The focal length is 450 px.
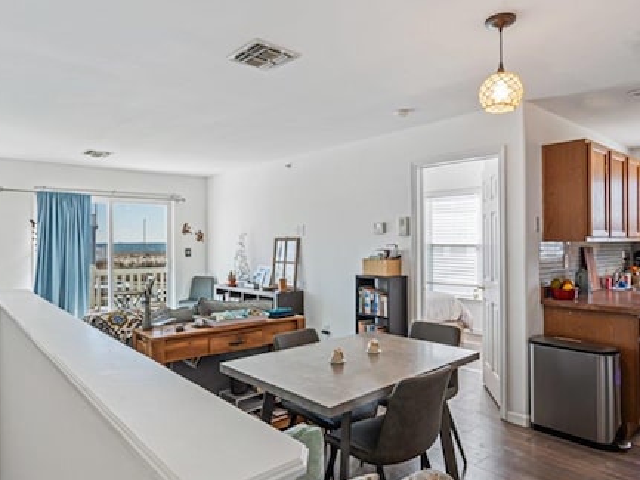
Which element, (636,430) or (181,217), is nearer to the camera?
(636,430)

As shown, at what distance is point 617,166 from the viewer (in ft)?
12.6

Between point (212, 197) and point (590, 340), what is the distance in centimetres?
583

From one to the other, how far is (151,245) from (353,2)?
5888 mm

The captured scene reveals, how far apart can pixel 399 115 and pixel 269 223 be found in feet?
9.39

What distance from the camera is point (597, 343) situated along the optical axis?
10.8 feet

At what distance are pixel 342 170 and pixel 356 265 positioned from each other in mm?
1098

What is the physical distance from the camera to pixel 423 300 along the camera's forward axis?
4324 mm

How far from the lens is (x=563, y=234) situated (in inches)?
137

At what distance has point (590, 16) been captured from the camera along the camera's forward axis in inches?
86.2

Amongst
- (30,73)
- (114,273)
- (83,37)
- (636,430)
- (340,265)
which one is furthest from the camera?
(114,273)

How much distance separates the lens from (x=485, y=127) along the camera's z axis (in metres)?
3.70

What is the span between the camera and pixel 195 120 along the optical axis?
3996 mm

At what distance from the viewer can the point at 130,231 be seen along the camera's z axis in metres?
6.84

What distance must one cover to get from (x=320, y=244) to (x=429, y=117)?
209cm

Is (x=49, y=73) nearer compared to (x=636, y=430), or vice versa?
(x=49, y=73)

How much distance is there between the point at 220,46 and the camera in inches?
97.0

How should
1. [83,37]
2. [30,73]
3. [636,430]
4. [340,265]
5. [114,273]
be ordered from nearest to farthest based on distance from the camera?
[83,37] → [30,73] → [636,430] → [340,265] → [114,273]

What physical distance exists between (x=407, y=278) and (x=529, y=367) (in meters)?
1.35

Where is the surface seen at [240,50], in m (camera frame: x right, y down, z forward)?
(-0.45, -1.07, 2.52)

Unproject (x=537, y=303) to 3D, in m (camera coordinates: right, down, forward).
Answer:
(1.71, 0.50, 3.56)

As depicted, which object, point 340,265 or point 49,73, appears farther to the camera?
point 340,265

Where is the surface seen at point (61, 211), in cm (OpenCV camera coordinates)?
(-354, -38, 600)
